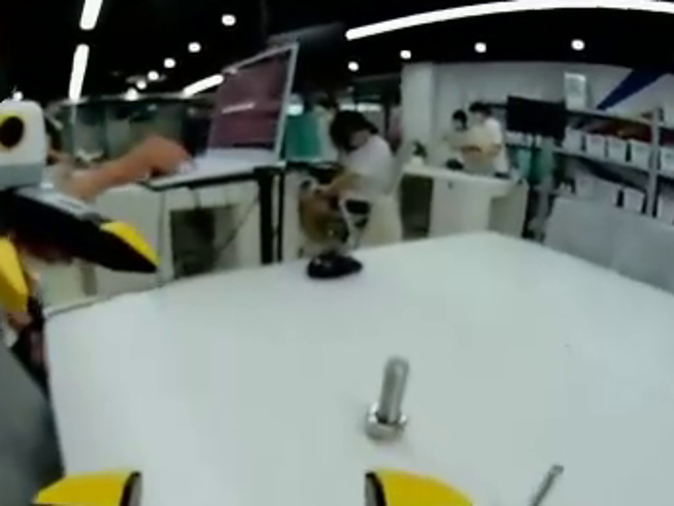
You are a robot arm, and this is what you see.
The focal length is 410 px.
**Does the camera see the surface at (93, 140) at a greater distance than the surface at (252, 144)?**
Yes.

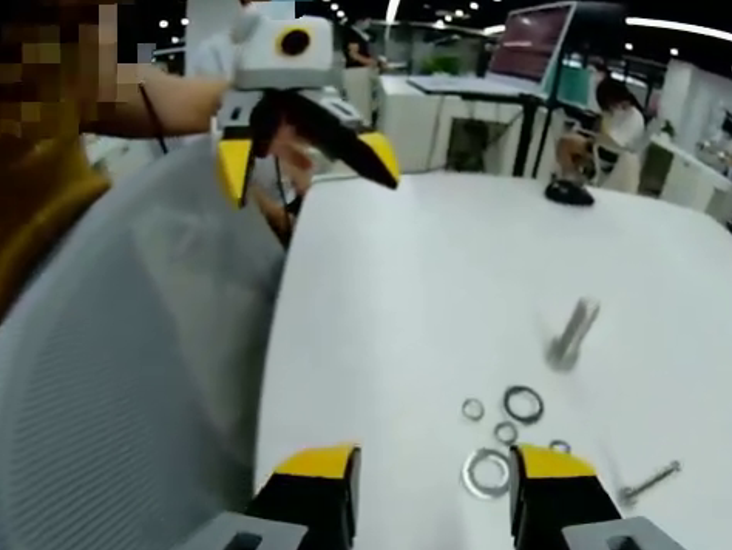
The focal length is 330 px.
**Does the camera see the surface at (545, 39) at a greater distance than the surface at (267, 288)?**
Yes.

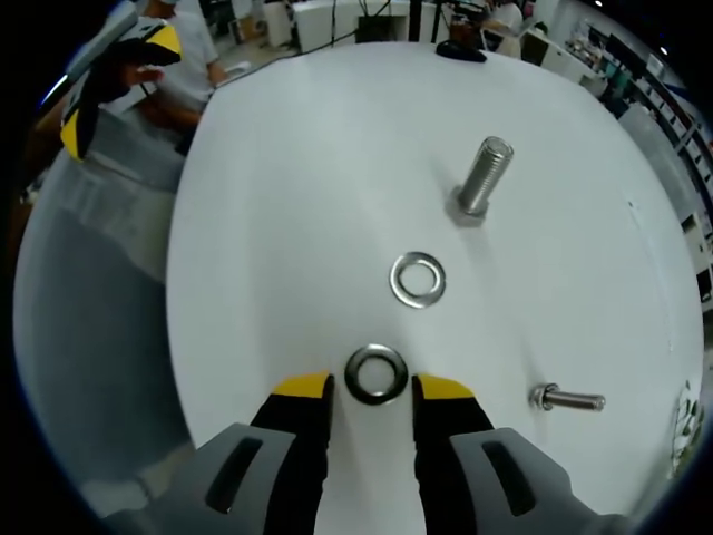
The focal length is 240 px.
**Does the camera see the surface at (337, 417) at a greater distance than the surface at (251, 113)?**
No.

